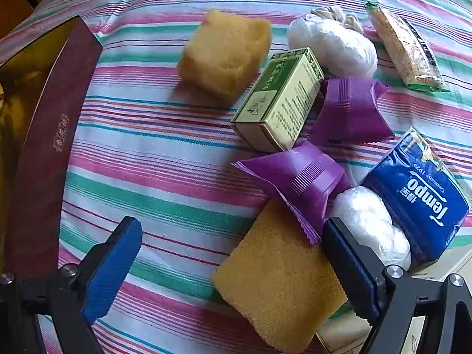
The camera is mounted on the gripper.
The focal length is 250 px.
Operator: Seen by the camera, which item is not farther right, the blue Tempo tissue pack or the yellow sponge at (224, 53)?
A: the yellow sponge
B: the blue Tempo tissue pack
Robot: A
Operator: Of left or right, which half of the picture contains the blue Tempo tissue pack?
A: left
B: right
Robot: B
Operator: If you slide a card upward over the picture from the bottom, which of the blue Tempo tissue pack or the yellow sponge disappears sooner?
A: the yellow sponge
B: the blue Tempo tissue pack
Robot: B
